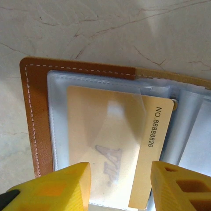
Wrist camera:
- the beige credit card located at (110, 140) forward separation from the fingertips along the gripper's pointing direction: 1.1 cm
